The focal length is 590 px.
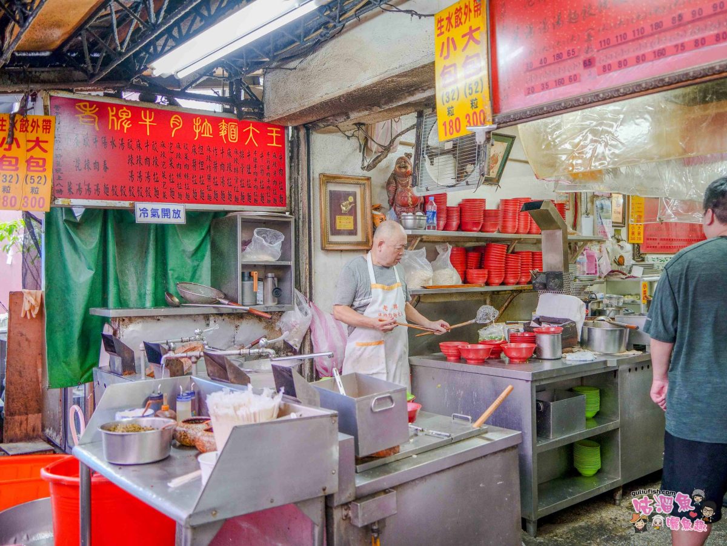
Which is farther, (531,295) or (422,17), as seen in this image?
(531,295)

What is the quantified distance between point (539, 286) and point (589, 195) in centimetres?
320

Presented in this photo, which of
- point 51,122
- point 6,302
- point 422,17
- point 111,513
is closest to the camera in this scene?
point 111,513

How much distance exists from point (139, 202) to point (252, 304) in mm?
1192

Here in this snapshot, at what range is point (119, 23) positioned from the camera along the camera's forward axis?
4395mm

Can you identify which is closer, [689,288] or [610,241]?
[689,288]

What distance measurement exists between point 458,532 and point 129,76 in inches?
154

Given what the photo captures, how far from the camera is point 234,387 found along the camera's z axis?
8.34 ft

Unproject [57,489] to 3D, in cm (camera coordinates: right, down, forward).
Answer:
(-146, 103, 281)

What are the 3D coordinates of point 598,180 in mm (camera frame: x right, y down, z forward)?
(1600, -632, 4016)

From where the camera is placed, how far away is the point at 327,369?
16.8 ft

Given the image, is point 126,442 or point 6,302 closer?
point 126,442

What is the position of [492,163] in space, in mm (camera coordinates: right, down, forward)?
(1229, -1047, 5625)

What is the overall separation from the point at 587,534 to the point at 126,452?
2.94 meters

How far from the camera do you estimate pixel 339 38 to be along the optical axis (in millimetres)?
4266

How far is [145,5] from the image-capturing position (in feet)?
12.5

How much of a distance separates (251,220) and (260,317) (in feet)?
2.80

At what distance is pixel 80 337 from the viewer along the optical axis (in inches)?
179

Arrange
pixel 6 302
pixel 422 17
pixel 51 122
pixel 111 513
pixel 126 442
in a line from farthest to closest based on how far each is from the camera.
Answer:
pixel 6 302, pixel 51 122, pixel 422 17, pixel 111 513, pixel 126 442

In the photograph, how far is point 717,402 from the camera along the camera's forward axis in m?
2.70

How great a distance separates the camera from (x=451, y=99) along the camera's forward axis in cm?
333

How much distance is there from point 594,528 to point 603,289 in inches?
188

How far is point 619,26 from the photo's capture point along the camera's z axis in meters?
2.49
